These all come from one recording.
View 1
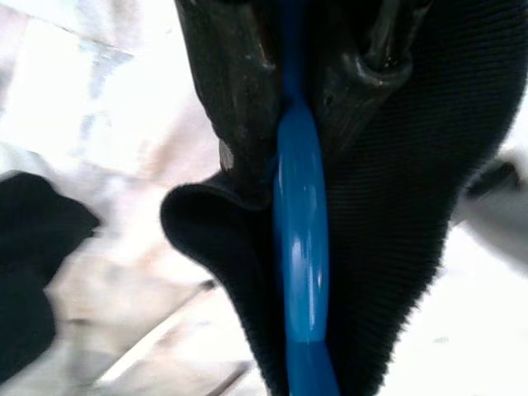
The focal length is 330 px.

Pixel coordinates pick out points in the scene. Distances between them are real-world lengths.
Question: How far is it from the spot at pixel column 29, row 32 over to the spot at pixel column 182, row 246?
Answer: around 36.6 inches

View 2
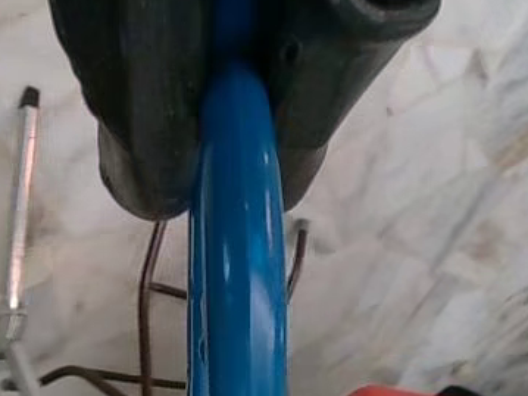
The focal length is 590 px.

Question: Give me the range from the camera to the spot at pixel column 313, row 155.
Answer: around 3.2 inches

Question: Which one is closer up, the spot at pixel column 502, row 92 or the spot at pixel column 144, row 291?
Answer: the spot at pixel column 144, row 291

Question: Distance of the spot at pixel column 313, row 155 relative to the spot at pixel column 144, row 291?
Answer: around 39.1 inches

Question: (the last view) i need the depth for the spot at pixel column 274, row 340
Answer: around 2.6 inches

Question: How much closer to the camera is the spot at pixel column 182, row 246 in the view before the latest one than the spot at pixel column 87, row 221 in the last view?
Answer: 39.4 inches

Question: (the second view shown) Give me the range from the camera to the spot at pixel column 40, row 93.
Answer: around 36.0 inches

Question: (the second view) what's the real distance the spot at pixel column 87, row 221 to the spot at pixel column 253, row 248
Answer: around 42.4 inches

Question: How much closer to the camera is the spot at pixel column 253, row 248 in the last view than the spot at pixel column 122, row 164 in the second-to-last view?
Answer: 30.5 inches

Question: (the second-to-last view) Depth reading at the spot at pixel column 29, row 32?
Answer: around 29.5 inches

